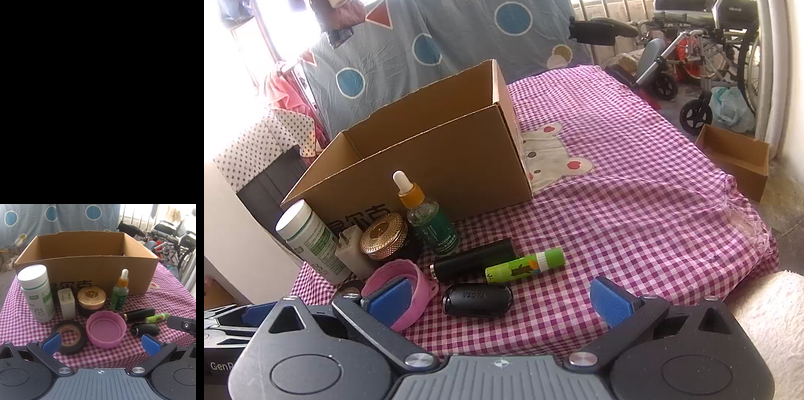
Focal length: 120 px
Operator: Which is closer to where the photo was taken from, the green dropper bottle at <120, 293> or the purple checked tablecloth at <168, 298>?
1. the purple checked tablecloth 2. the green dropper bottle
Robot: 2
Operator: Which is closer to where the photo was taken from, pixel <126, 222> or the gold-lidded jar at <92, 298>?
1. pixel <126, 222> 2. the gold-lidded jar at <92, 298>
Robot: 2
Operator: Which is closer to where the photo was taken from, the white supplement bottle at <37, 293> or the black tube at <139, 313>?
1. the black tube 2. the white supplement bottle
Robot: 2
